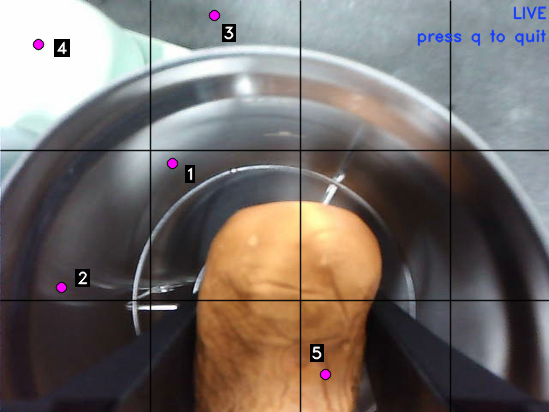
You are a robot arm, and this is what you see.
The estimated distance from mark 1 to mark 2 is 2.1 inches.
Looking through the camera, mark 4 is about 5.7 inches away.
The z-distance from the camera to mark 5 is 3.5 inches.
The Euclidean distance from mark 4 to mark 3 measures 4.7 inches.
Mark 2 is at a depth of 4.8 inches.
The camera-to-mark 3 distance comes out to 9.4 inches.
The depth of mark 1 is 5.2 inches.
